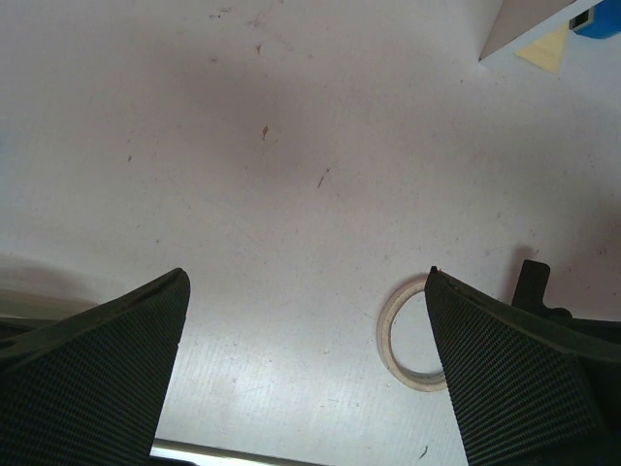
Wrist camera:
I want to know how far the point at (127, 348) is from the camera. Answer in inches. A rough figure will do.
4 in
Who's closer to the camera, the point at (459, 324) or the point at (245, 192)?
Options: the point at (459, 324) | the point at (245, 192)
the point at (459, 324)
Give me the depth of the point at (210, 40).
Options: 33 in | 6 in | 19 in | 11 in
11 in
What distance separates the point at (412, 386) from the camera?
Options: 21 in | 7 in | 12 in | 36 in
12 in
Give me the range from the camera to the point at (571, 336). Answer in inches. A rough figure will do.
3 in
